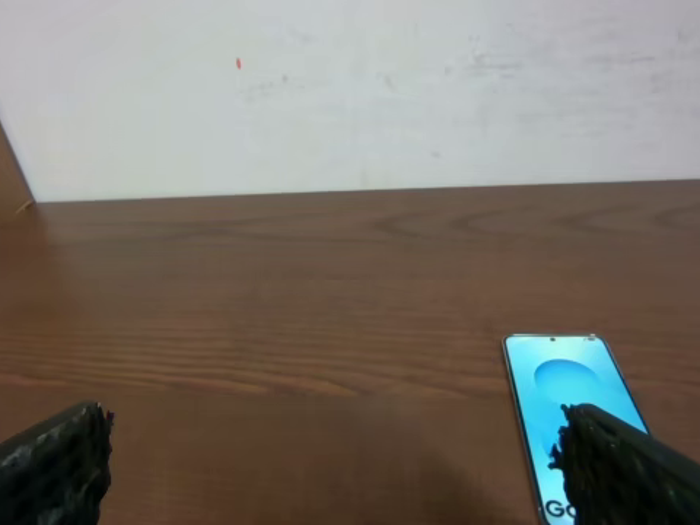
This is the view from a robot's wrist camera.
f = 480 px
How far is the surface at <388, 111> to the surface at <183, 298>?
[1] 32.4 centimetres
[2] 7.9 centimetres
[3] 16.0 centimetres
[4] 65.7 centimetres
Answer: 1
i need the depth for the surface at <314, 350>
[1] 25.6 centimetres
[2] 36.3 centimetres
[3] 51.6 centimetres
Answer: 2
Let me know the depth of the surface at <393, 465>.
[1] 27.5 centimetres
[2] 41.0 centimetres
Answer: 1
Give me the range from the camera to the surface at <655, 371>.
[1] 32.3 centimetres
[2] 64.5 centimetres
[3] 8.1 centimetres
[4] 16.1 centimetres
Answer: 1
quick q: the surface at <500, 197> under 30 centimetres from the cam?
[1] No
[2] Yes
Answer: 1
